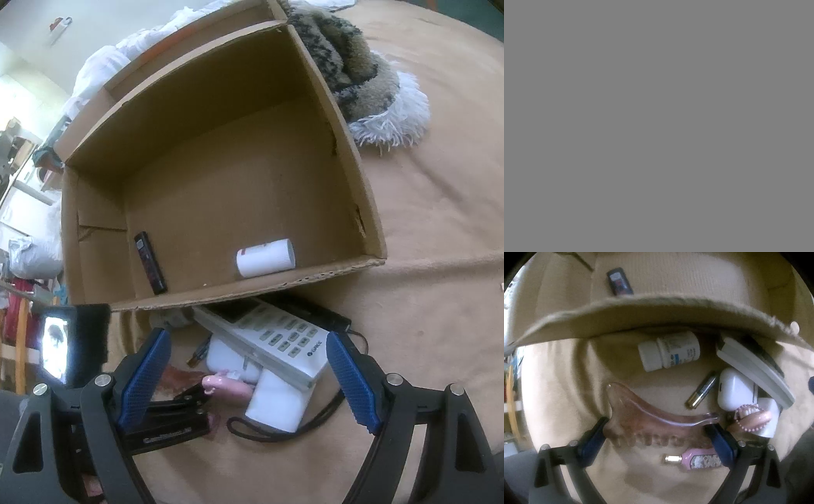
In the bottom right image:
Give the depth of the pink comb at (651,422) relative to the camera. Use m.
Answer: about 0.093 metres
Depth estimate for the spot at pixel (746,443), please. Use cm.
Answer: about 6.2 centimetres
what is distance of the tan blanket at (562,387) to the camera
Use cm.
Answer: about 10.7 centimetres
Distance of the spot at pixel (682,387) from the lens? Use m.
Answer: about 0.107 metres
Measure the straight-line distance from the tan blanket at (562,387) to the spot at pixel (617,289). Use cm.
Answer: about 12.8 centimetres
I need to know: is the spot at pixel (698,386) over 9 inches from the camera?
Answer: no
